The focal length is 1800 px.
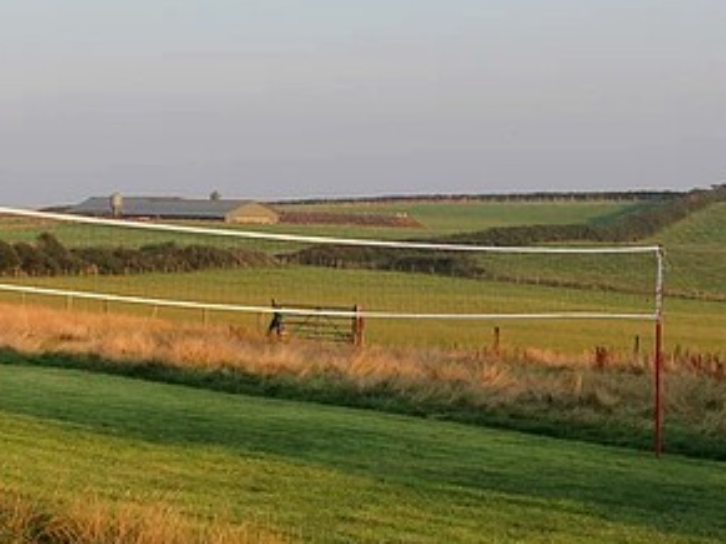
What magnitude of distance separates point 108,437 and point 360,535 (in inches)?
213

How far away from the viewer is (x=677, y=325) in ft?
159

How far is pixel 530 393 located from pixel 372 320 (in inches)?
888

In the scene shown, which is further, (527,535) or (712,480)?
(712,480)

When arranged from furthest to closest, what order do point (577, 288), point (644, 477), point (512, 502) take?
1. point (577, 288)
2. point (644, 477)
3. point (512, 502)

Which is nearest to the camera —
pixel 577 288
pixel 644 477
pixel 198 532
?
pixel 198 532

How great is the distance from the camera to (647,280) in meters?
65.2

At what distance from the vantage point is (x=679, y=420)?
64.4ft

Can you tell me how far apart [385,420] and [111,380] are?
5.38 metres

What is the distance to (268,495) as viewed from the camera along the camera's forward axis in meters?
11.9

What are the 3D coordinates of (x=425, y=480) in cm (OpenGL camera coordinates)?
(45, -152, -1327)

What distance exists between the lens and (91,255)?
199ft

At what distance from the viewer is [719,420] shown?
19427 mm

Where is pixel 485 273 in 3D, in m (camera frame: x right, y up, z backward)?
(4.21, -0.04, -62.49)

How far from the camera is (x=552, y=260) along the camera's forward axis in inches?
2709

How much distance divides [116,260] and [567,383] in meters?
38.0

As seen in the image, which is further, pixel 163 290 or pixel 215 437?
pixel 163 290

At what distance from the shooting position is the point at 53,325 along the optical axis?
31732 millimetres

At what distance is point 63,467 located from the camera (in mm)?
12886

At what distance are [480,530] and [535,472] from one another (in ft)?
11.8

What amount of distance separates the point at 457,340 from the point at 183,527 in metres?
33.2

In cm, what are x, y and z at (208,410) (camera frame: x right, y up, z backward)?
(-162, -145, -1888)

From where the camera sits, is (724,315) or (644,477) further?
(724,315)
